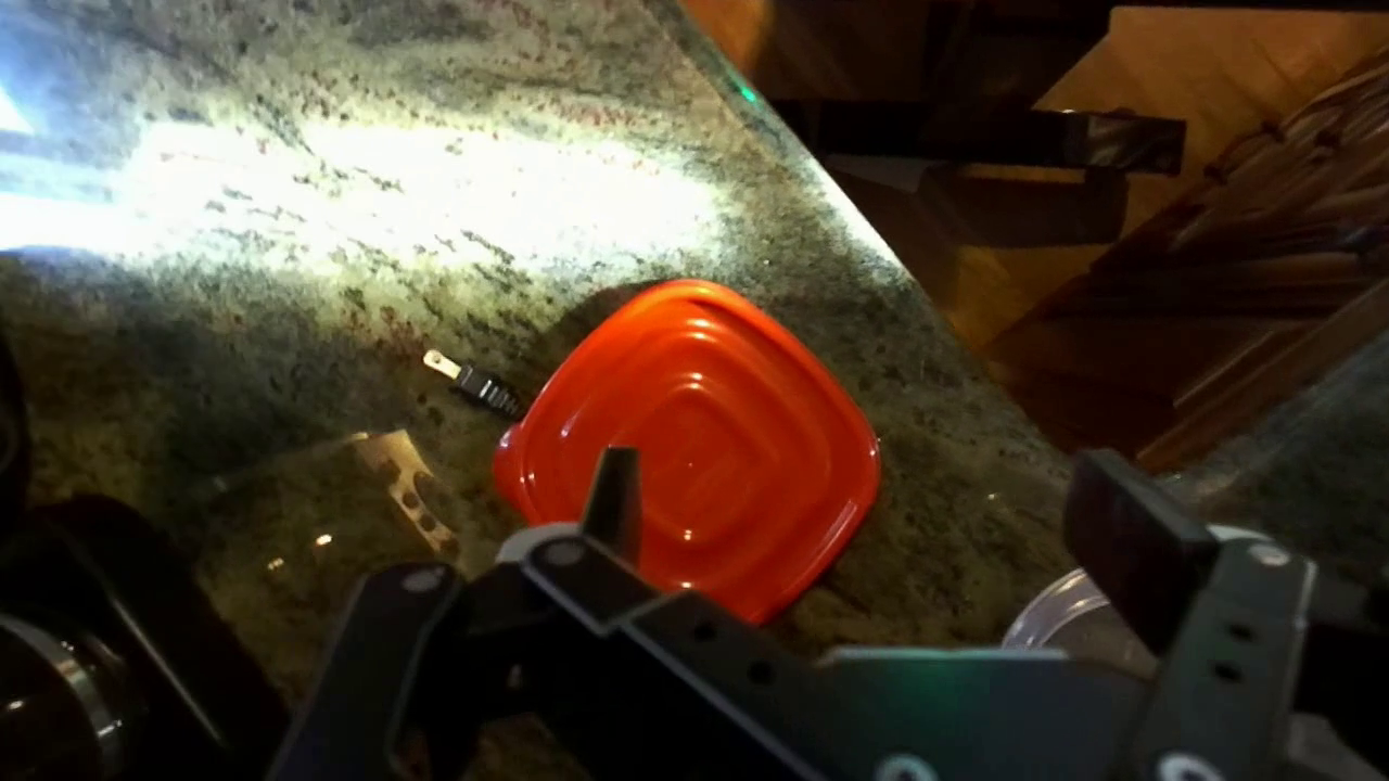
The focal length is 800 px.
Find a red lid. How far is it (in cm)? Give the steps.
Pixel: (706, 434)
Opposite edges: (569, 355), (828, 565)
Size in the image = sqrt((828 - 569)**2 + (565 - 355)**2) = 333 px
Physical size ~ 15.7 cm
Distance = focal length * physical size / size in the image = 800 * 15.7 / 333 = 37.7 cm
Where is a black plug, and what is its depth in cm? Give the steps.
Pixel: (482, 388)
Opposite edges: (423, 362), (522, 407)
Size in the image = sqrt((522 - 423)**2 + (407 - 362)**2) = 109 px
Physical size ~ 5.1 cm
Distance = focal length * physical size / size in the image = 800 * 5.1 / 109 = 37.4 cm
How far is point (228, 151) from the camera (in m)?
0.415
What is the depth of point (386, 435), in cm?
41.6
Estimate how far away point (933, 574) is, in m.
0.378
